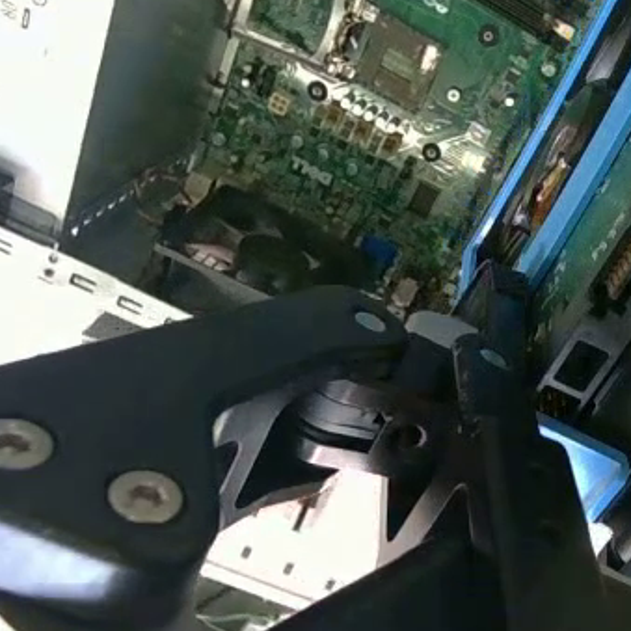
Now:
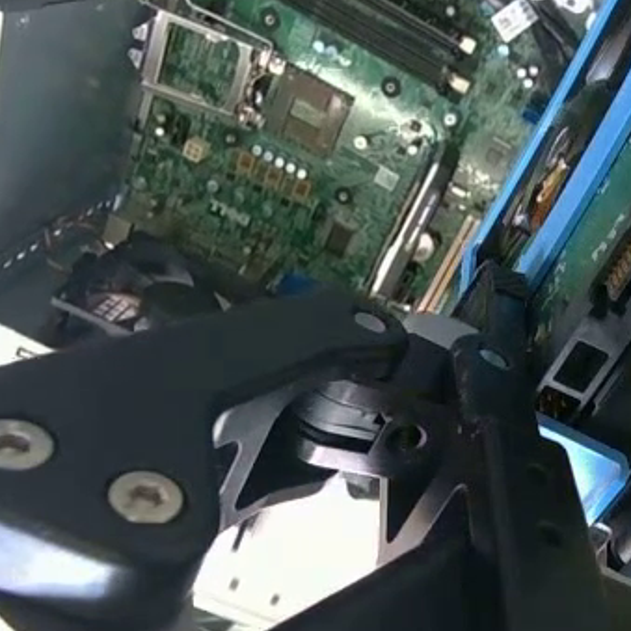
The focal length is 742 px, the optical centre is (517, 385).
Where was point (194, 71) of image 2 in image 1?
[283, 19]
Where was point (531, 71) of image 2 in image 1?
out of view
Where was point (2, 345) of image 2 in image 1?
[103, 293]
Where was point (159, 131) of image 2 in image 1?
[243, 82]
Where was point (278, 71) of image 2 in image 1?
[371, 19]
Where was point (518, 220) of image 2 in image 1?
on the gripper
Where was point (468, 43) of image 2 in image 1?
out of view
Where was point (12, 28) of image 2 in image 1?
out of view
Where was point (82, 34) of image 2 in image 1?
out of view
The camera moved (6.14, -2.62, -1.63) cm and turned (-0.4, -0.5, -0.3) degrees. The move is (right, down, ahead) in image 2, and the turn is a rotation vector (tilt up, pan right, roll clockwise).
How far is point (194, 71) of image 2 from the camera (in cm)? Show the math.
In image 1: (283, 19)
Lens distortion: small
Without the rotation = (283, 19) rotated by (0.4, 0.5, 0.3) degrees = (291, 12)
Parallax in x = 291 - 194 = 97 px
Pixels from centre = 291 - 517 = -226 px
Depth = (focal length · move right - pixels from centre · move ahead) / parallax = (742 · 6.14 - (-226) · (-1.63)) / 97 = (4555.88 - 368.38) / 97 = 4187.5 / 97 = 43.2 cm
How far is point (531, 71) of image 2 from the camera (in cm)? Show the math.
In image 1: out of view, so can't triangulate
Depth by eye ≈ 41.1 cm
